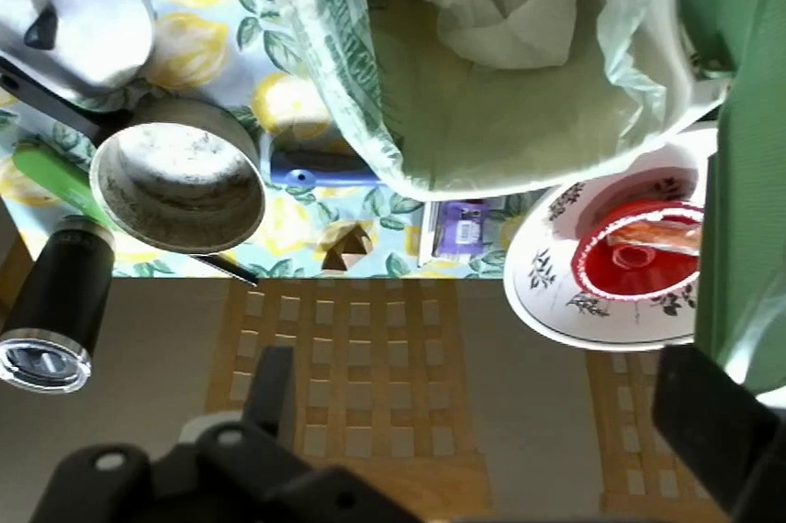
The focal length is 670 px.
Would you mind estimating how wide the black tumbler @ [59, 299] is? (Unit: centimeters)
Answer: roughly 8.4 cm
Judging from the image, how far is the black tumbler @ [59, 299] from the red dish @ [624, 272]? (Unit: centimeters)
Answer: Around 59.5 cm.
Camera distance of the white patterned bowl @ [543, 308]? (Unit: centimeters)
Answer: I'd say 77.6 cm.
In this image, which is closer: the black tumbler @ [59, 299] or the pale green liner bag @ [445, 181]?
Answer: Going with the pale green liner bag.
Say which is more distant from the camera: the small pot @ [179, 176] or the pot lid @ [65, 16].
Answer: It would be the small pot.
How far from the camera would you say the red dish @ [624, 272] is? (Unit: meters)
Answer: Depth: 0.742 m.
